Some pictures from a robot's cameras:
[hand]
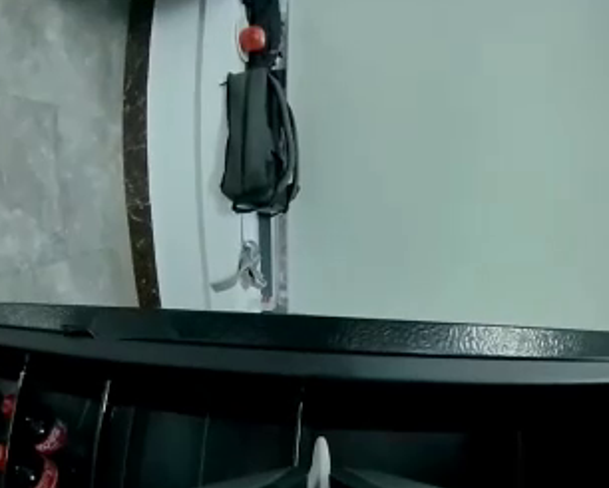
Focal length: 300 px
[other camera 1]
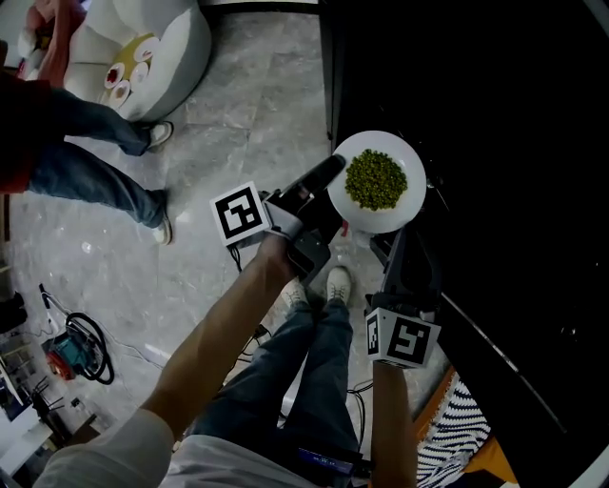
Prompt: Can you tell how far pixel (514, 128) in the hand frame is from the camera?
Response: Close to 36.6 inches.

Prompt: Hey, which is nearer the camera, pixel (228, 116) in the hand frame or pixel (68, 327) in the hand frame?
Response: Going with pixel (68, 327) in the hand frame.

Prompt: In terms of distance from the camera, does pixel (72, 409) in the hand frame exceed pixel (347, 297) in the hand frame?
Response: Nope

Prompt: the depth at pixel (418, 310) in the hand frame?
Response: It's 40.8 inches away.

